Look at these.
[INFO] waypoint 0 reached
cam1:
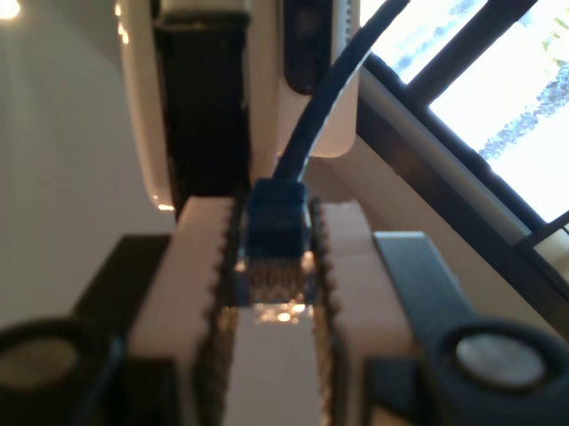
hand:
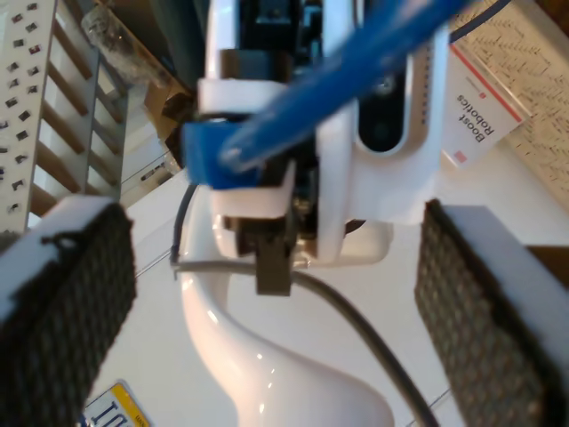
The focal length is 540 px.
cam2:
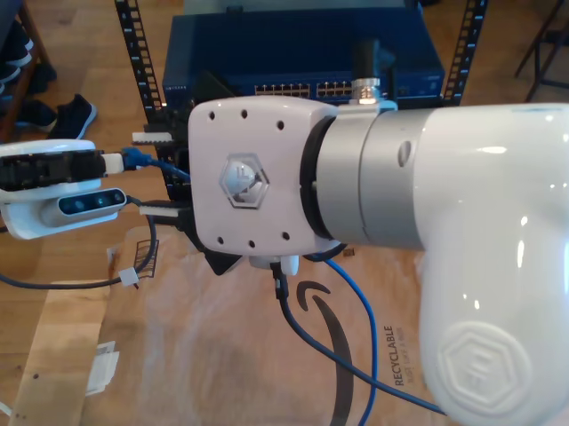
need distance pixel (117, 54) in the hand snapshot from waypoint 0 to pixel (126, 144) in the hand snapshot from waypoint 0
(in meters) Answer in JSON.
{"estimate_m": 0.80}
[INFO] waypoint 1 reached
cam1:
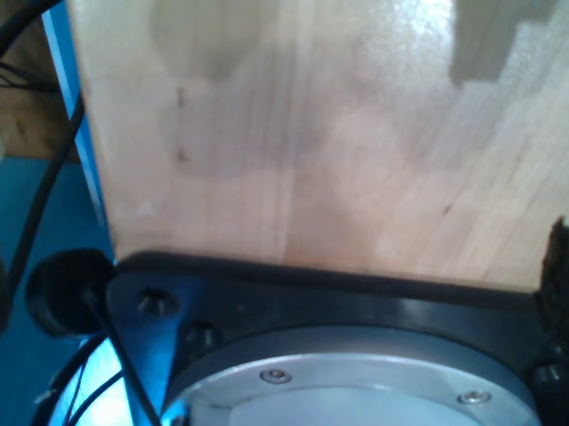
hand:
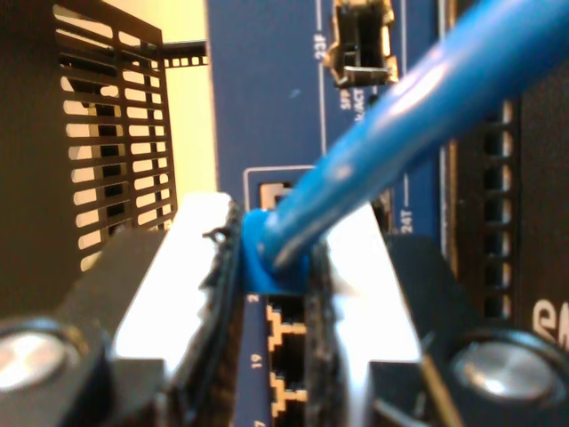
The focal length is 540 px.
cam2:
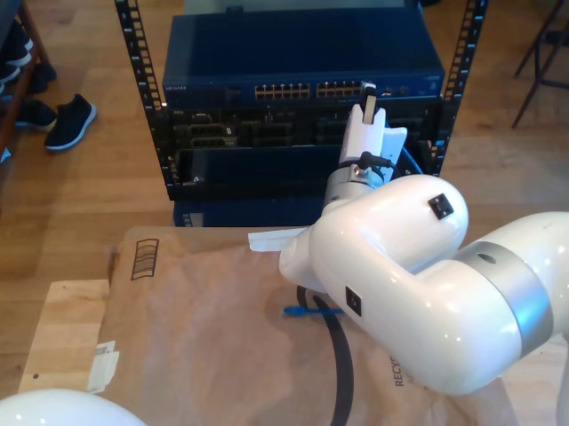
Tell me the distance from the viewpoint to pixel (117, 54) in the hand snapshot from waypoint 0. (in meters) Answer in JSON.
{"estimate_m": 2.50}
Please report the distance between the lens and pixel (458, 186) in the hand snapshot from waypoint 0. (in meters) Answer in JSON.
{"estimate_m": 1.44}
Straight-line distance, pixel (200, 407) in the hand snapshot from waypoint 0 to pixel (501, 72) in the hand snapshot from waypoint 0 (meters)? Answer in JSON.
{"estimate_m": 1.10}
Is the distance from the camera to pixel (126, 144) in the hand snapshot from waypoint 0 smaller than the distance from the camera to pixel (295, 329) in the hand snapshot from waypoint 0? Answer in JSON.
{"estimate": false}
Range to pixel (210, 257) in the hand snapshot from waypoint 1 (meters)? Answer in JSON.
{"estimate_m": 0.08}
